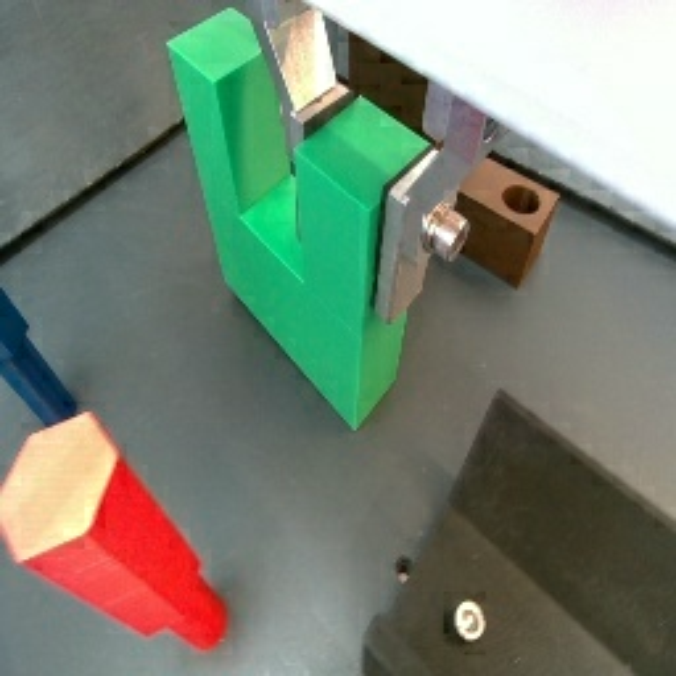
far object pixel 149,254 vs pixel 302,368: pixel 149,254
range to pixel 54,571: 77 mm
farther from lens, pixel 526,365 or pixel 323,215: pixel 526,365
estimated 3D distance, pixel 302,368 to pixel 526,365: 111 mm
